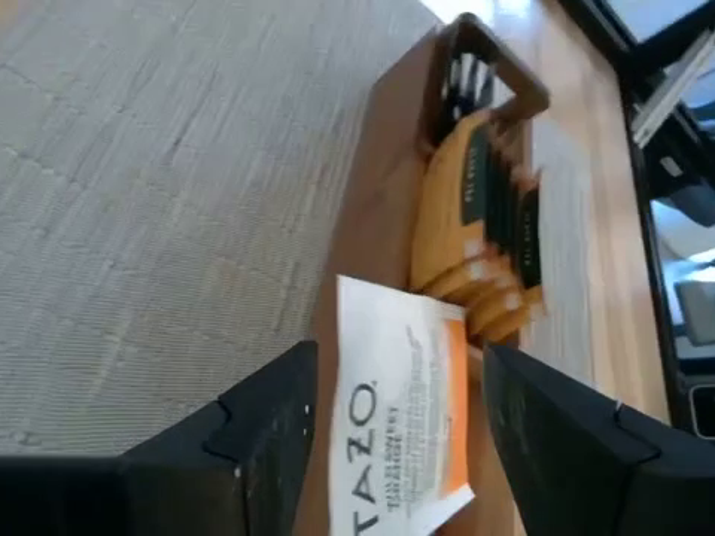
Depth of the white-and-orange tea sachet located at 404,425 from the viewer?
5.8 in

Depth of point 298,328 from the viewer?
7.9 in

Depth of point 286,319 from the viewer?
7.8 in

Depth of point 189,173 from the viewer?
7.5 in

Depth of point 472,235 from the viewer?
6.6 in

